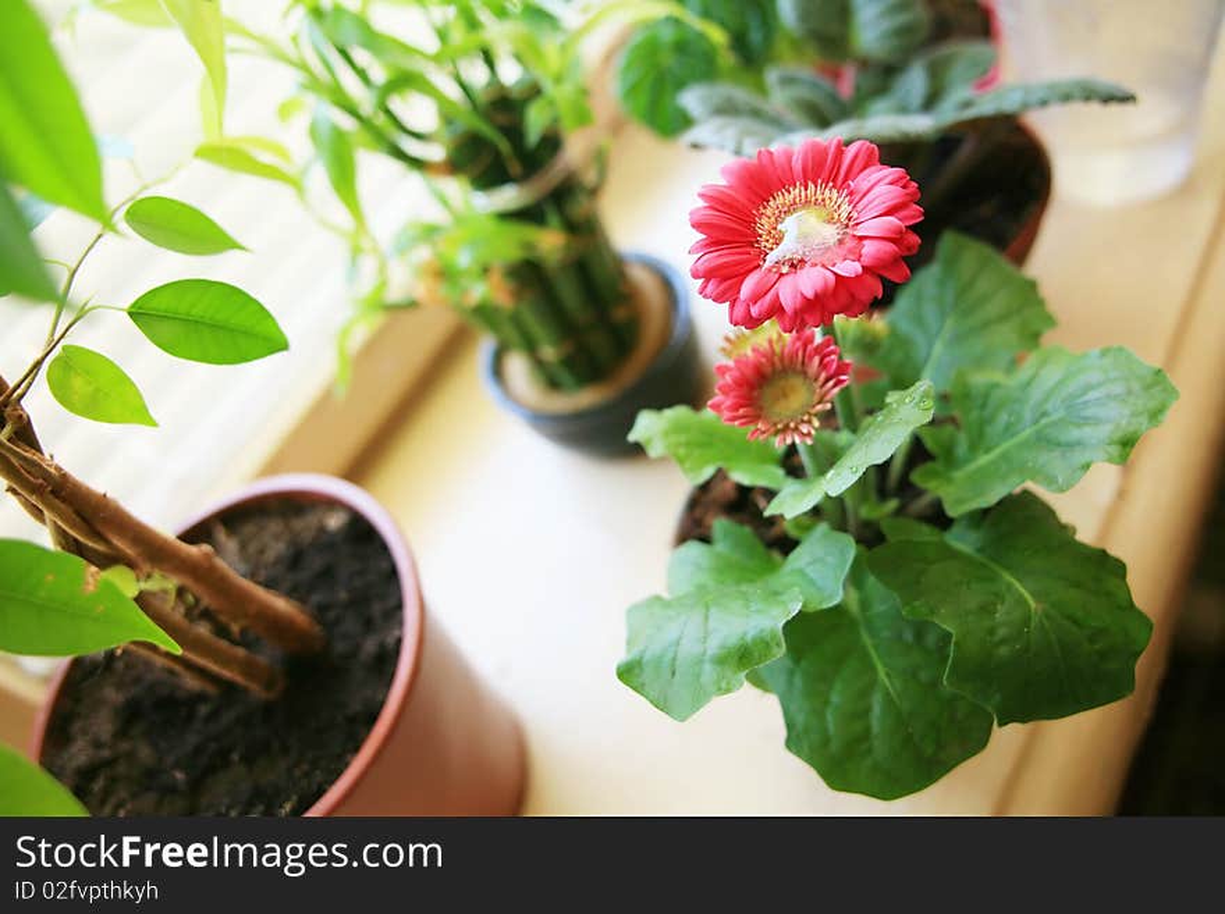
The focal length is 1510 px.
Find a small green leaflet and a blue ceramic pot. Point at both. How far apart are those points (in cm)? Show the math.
Small green leaflet: at (1022, 610), depth ≈ 50.4 cm
Blue ceramic pot: at (627, 404), depth ≈ 71.1 cm
Gap across the image ≈ 15.0 cm
Depth gap = 71.1 − 50.4 = 20.7 cm
Straight-line distance = √(gap across the image² + depth gap²) = √(15.0² + 20.7²) = 25.6 cm
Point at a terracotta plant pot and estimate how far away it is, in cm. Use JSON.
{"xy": [421, 704], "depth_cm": 56.9}
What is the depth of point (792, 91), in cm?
65.4
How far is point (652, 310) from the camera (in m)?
0.769
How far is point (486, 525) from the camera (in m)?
0.761
